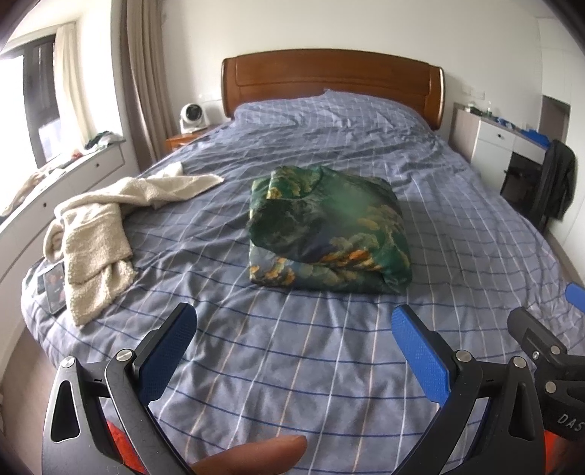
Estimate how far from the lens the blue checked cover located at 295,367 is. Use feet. 0.9 feet
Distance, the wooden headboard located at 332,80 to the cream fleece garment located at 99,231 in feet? 5.7 feet
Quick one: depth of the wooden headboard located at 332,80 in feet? 4.7 feet
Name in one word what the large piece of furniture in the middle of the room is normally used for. Sleeping
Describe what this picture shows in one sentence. A robot's black and blue grippers reach toward a bedroom scene, where a camouflage-patterned garment and a cream piece of fabric lie on a made bed.
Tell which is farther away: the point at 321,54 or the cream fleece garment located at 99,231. The point at 321,54
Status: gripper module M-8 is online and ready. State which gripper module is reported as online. Module M-8
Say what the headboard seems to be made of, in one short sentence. It seems to be made of wood.
